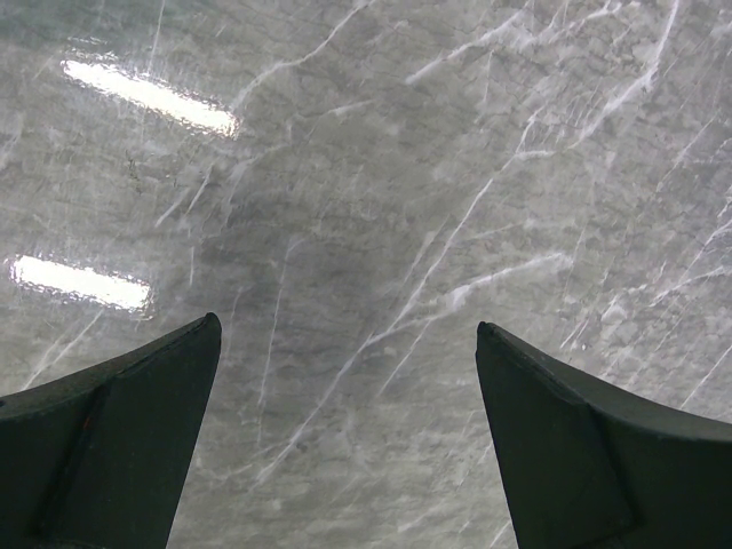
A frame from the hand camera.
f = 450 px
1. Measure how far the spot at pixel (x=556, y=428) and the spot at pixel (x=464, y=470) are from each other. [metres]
0.260
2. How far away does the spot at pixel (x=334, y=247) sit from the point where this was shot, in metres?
0.250
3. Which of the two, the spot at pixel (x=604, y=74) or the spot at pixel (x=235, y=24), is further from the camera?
spot at pixel (x=604, y=74)
